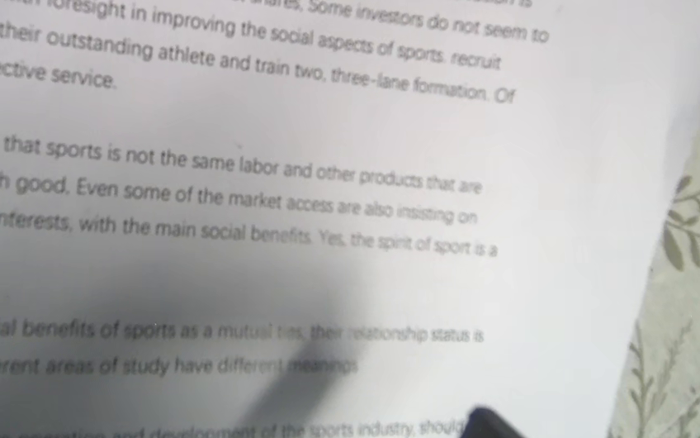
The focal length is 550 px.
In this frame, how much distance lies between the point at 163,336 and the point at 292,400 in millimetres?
31

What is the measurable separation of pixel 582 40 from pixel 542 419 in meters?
0.084

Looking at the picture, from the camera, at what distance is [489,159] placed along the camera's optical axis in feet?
0.455

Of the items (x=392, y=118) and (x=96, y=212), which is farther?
(x=392, y=118)

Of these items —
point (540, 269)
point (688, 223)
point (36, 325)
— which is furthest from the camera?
point (688, 223)

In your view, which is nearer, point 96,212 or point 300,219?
point 96,212

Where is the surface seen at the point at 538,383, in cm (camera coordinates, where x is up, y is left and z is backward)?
(-3.4, -4.1, -15.3)

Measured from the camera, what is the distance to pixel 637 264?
165mm

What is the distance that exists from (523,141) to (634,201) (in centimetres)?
3.6

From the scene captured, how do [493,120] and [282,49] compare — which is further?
[493,120]

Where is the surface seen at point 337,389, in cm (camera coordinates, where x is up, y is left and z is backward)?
(-3.3, 0.4, -12.7)

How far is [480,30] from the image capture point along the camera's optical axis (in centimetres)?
13.3

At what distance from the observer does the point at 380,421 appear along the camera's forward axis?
13.4 centimetres

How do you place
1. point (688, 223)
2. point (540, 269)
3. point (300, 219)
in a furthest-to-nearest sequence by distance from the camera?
point (688, 223)
point (540, 269)
point (300, 219)

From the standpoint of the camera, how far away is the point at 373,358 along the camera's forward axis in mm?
131

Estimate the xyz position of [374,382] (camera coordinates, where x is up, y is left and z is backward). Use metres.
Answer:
(-0.032, -0.003, -0.132)

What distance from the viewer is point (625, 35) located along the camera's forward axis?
0.505 feet

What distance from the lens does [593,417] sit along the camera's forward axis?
163 millimetres

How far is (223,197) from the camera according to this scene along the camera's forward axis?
10.9cm

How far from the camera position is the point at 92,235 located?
9.8 cm

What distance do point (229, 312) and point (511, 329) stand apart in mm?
68

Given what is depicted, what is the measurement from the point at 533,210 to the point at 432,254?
2.8cm

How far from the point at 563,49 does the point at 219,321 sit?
3.91 inches
